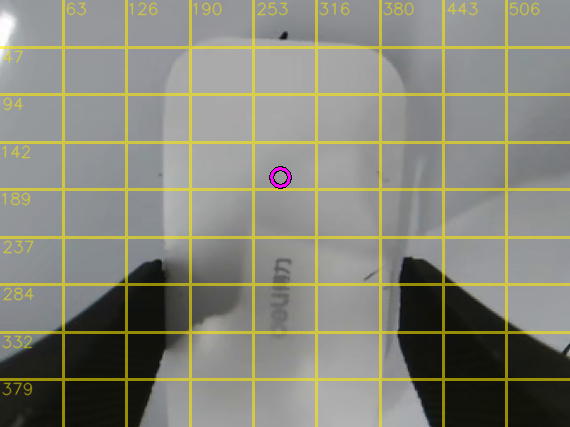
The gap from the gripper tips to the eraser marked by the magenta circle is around 3.2cm.
